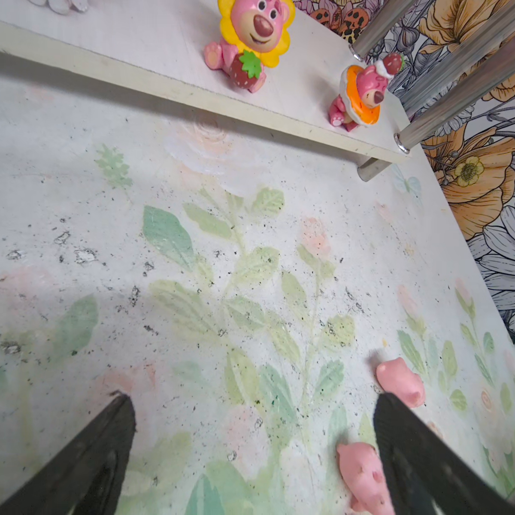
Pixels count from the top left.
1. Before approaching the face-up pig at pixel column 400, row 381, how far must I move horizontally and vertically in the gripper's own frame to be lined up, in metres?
Move 0.132 m to the right and 0.130 m down.
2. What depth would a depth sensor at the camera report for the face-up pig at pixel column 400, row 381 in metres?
0.260 m.
